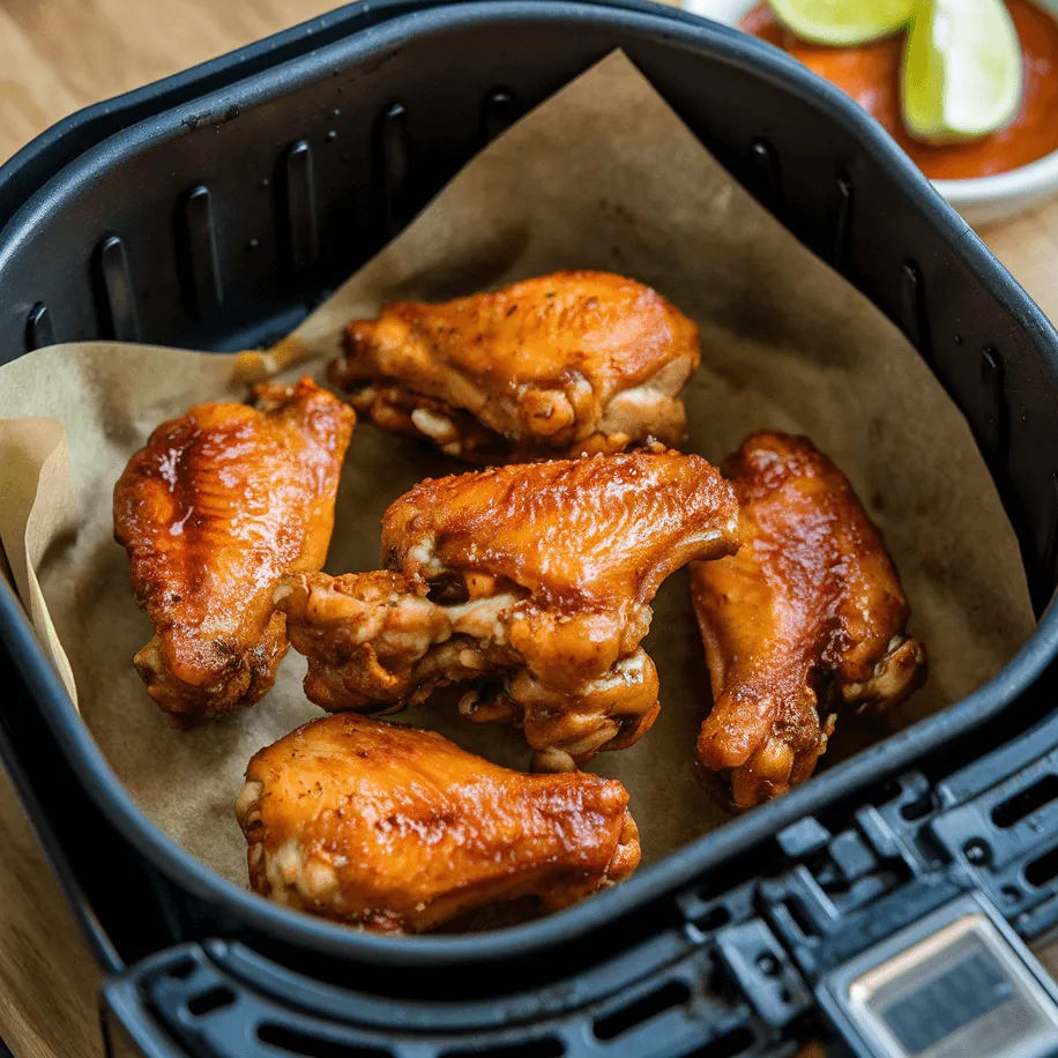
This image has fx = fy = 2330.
the air fryer basket vent slot seen at (641, 1010) distance to camera: 419 mm
